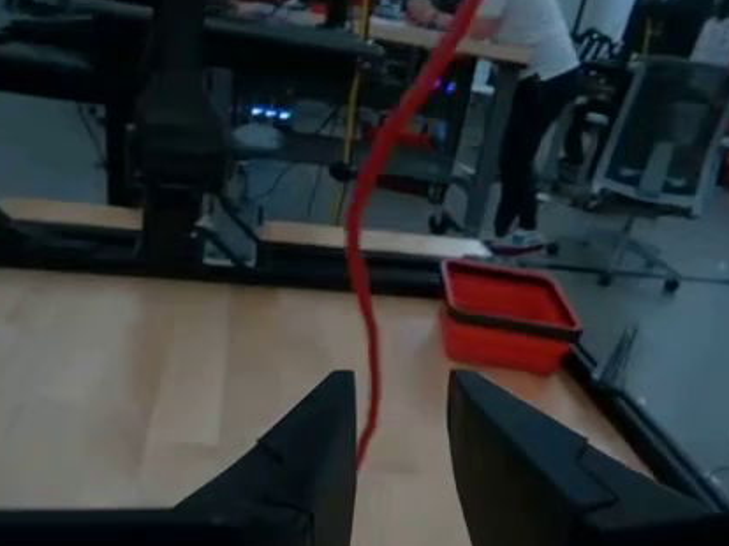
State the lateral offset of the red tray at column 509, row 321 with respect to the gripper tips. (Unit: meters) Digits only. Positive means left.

-0.119

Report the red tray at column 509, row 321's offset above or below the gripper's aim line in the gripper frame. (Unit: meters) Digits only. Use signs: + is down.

0.126

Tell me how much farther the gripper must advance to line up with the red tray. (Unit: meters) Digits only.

0.331

